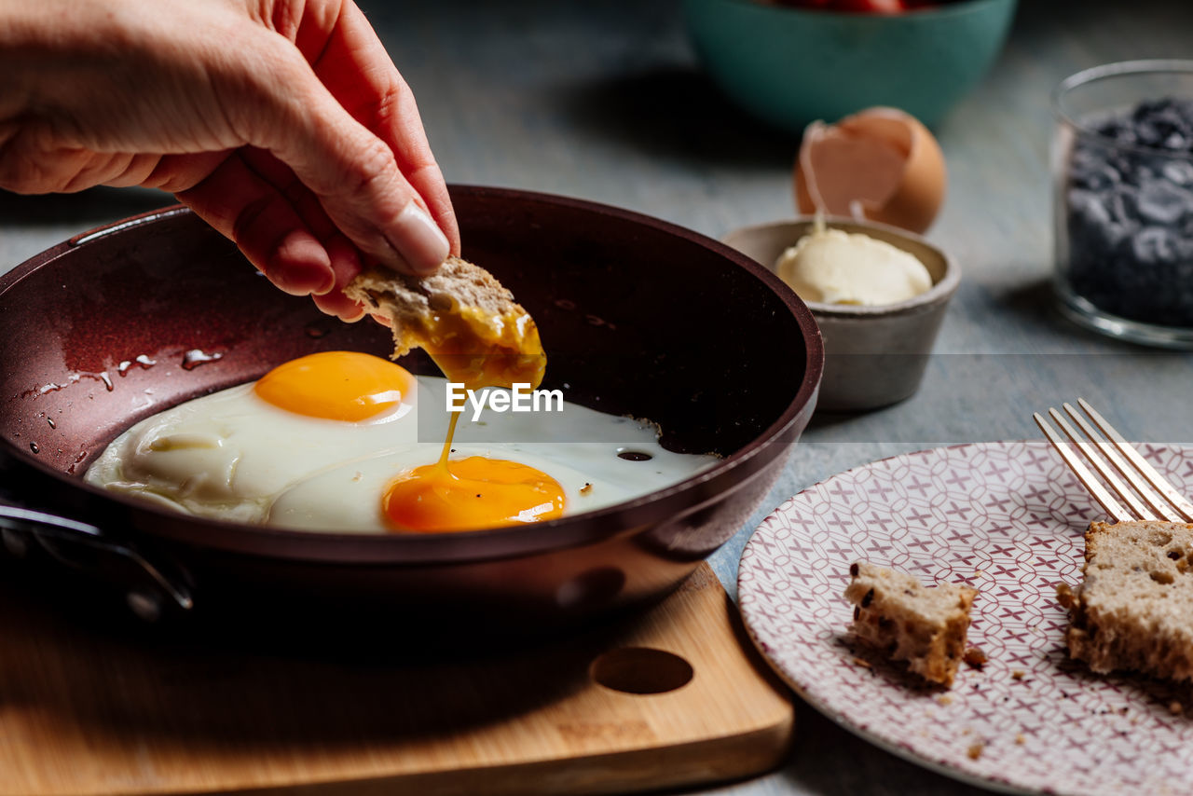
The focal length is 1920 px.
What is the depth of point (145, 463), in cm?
48.3
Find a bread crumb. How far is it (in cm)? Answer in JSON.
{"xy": [911, 620], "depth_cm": 41.8}
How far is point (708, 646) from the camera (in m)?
0.43
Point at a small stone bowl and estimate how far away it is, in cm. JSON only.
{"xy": [865, 333], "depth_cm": 55.0}
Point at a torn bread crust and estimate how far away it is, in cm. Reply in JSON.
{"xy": [456, 322], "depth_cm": 46.2}
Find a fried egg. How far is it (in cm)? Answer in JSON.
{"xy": [382, 456], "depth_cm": 48.8}
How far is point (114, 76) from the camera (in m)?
0.42
